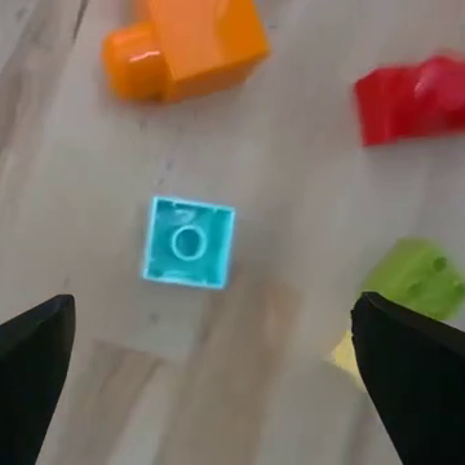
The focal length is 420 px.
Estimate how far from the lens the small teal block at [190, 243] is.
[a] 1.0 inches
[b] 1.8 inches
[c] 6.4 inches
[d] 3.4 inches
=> c
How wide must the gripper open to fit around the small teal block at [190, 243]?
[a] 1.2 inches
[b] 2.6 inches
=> a
